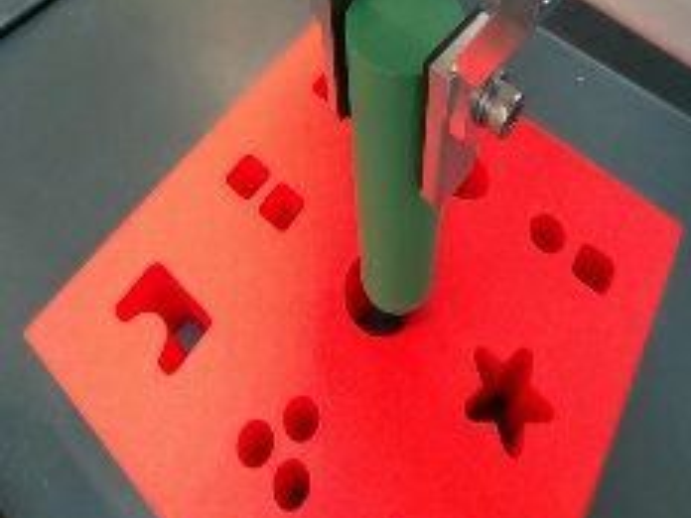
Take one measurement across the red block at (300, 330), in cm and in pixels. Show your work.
Actual size ≈ 23.8 cm
Opposite edges: (106, 247), (604, 462)
Size in the image = √((604 − 106)² + (462 − 247)²) = 542 px
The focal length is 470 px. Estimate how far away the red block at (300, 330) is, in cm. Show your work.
Depth = focal length × actual size ÷ size in the image = 470 × 23.8 ÷ 542 = 20.6 cm
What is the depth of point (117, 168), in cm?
30.7
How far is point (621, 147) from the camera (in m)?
0.324
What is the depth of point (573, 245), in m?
0.231
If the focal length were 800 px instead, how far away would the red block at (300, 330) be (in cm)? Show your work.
Depth = focal length × actual size ÷ size in the image = 800 × 23.8 ÷ 542 = 35.1 cm
